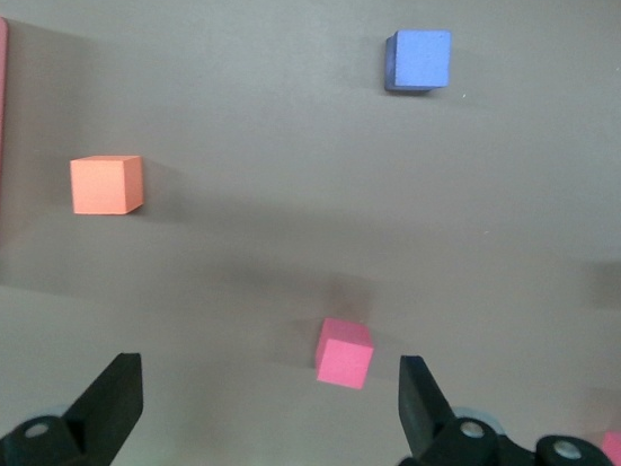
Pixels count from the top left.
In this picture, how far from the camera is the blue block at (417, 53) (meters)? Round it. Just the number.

0.48

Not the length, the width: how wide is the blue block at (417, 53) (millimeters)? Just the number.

70

